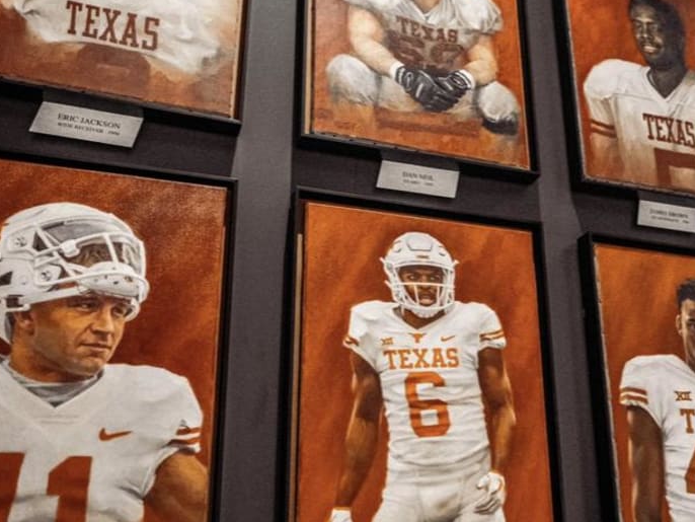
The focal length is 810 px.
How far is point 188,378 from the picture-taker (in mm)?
1201

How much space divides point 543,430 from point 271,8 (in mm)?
894

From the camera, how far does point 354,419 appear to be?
4.06ft

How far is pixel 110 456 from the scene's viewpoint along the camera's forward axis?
1137 mm

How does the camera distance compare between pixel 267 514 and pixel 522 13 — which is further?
pixel 522 13

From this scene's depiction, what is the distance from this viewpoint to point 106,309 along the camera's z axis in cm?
121

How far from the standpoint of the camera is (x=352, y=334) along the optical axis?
50.7 inches

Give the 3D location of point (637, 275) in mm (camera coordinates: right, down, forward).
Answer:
(543, 26, 1466)

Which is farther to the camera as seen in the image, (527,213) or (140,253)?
(527,213)

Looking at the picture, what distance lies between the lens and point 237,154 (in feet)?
4.56

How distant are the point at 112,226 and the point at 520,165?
0.72 meters

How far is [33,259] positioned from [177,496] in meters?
0.39

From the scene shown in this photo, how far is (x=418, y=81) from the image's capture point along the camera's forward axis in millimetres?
1487

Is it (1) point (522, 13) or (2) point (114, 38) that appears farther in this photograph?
(1) point (522, 13)

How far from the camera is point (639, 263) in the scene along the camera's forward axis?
148cm

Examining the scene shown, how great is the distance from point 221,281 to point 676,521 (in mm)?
846

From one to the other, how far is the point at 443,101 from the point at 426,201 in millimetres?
196

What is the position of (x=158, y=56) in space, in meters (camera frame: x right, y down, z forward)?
(-0.31, -0.34, 1.37)

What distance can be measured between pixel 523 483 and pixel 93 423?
65 centimetres

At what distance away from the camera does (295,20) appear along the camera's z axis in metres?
1.51

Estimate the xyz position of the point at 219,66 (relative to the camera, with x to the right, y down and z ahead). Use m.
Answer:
(-0.21, -0.33, 1.40)
